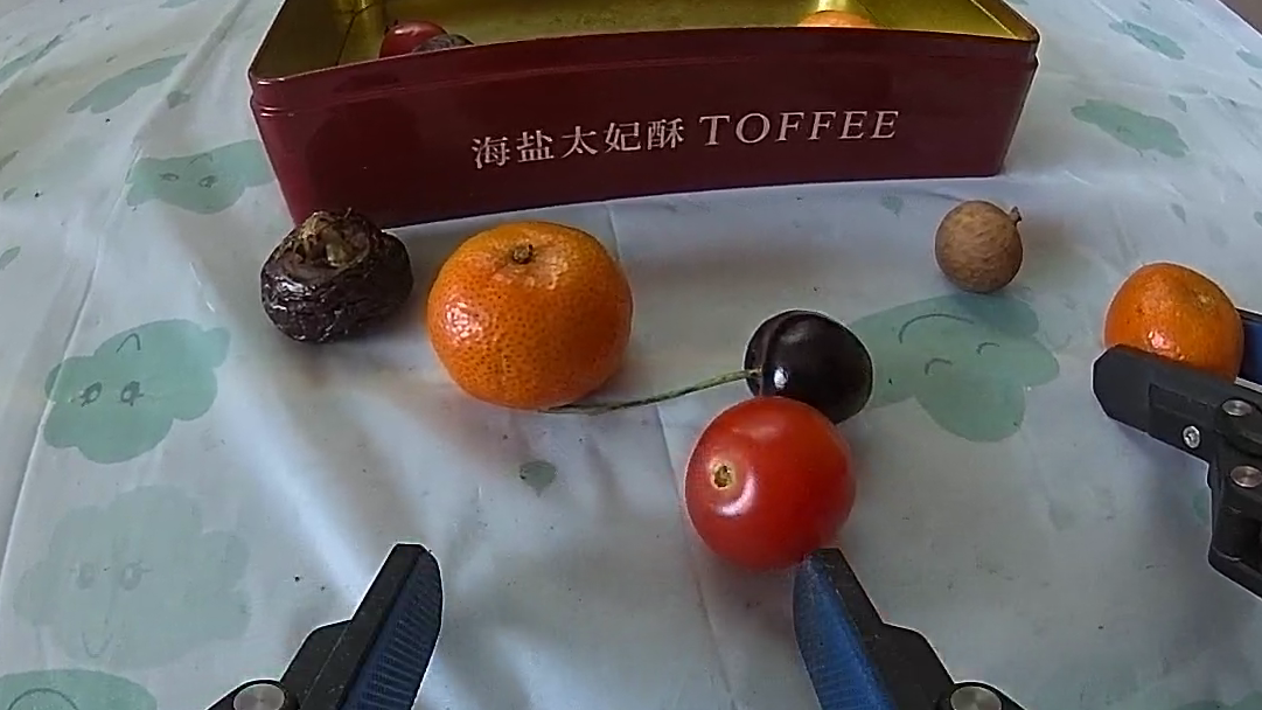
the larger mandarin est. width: 4.3 cm
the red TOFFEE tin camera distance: 18.8 cm
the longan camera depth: 16.5 cm
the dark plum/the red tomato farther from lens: the dark plum
